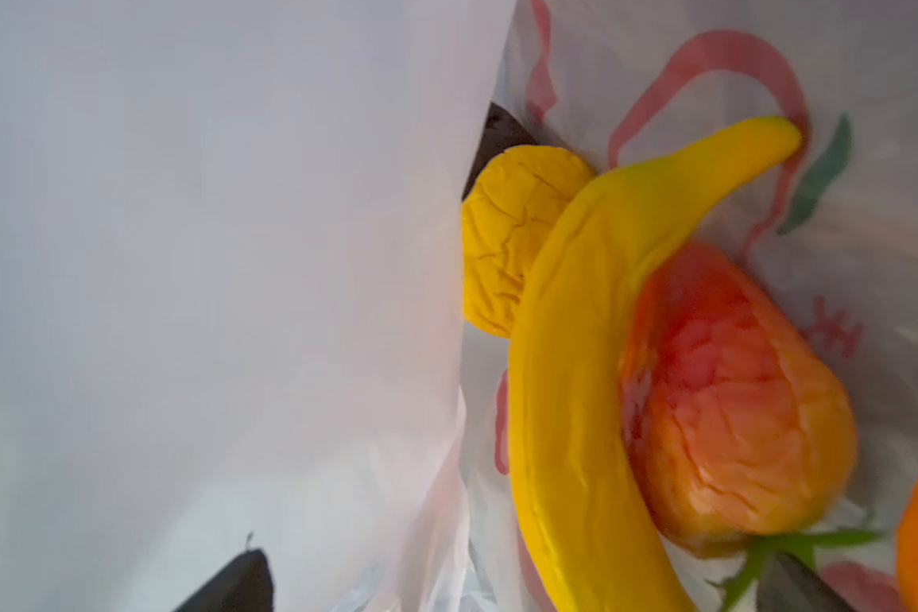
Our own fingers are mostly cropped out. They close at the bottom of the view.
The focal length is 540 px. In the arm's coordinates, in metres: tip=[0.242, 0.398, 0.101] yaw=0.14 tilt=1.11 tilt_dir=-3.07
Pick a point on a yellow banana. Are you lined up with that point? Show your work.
Yellow banana: pixel (586, 396)
Where the gripper would land if lowered vertically: (649, 525)
Gap right in the picture ≈ -0.017 m
Gap up in the picture ≈ 0.020 m
Picture right, in the arm's axes = (cos(yaw), sin(yaw)) = (cos(0.14), sin(0.14)) = (0.990, 0.140)
Picture up, in the arm's axes = (-sin(yaw), cos(yaw)) = (-0.140, 0.990)
Move = gap right × picture right + gap up × picture up = -0.017 × (0.990, 0.140) + 0.020 × (-0.140, 0.990) = (-0.020, 0.017) m
Goal = tip + move = (0.242, 0.398) + (-0.020, 0.017) = (0.222, 0.415) m
Distance to move = √((-0.020)² + 0.017²) = 0.026 m
Lined up (within 0.02 m)? 0.026 ≥ 0.02, so no
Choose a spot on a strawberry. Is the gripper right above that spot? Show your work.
Strawberry: pixel (742, 396)
Where the gripper would land if lowered vertically: (649, 525)
Gap right in the picture ≈ -0.002 m
Gap up in the picture ≈ 0.021 m
Picture right, in the arm's axes = (cos(yaw), sin(yaw)) = (cos(0.14), sin(0.14)) = (0.990, 0.140)
Picture up, in the arm's axes = (-sin(yaw), cos(yaw)) = (-0.140, 0.990)
Move = gap right × picture right + gap up × picture up = -0.002 × (0.990, 0.140) + 0.021 × (-0.140, 0.990) = (-0.005, 0.021) m
Goal = tip + move = (0.242, 0.398) + (-0.005, 0.021) = (0.237, 0.419) m
Distance to move = √((-0.005)² + 0.021²) = 0.022 m
Lined up (within 0.02 m)? 0.022 ≥ 0.02, so no
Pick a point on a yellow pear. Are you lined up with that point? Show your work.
Yellow pear: pixel (510, 231)
Where the gripper would land if lowered vertically: (649, 525)
Gap right in the picture ≈ -0.082 m
Gap up in the picture ≈ 0.032 m
Picture right, in the arm's axes = (cos(yaw), sin(yaw)) = (cos(0.14), sin(0.14)) = (0.990, 0.140)
Picture up, in the arm's axes = (-sin(yaw), cos(yaw)) = (-0.140, 0.990)
Move = gap right × picture right + gap up × picture up = -0.082 × (0.990, 0.140) + 0.032 × (-0.140, 0.990) = (-0.086, 0.020) m
Goal = tip + move = (0.242, 0.398) + (-0.086, 0.020) = (0.156, 0.418) m
Distance to move = √((-0.086)² + 0.020²) = 0.088 m
Lined up (within 0.02 m)? 0.088 ≥ 0.02, so no
